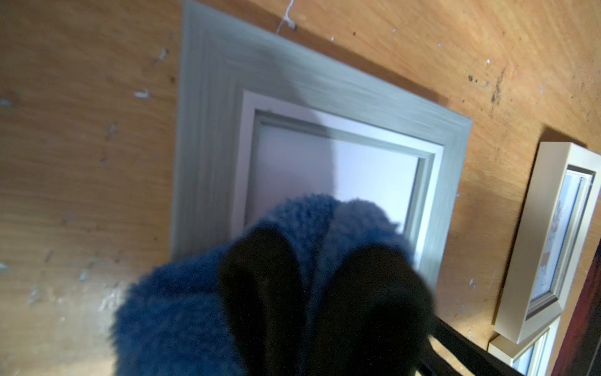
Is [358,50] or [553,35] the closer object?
[358,50]

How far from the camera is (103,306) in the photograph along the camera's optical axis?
7.5 centimetres

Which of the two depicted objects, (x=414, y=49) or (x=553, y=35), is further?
(x=553, y=35)

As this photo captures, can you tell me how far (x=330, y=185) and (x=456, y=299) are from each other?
18.1cm

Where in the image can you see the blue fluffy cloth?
[182, 309]

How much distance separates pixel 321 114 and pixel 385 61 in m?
0.05

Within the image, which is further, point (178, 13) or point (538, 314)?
point (538, 314)

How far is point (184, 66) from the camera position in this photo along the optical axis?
0.226 feet

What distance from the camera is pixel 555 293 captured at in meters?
0.28

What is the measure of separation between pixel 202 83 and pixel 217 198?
1.49 inches

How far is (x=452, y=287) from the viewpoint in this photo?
18.4 cm

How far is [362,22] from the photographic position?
0.10 metres

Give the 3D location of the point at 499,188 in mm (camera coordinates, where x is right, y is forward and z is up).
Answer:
(173, 188, 0)

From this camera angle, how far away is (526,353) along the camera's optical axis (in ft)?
0.92

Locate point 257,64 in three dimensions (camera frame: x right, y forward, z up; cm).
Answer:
(-1.8, 7.7, 4.2)

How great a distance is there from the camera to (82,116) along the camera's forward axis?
64mm

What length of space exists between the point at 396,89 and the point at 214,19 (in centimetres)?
8.4

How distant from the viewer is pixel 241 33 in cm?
7.2
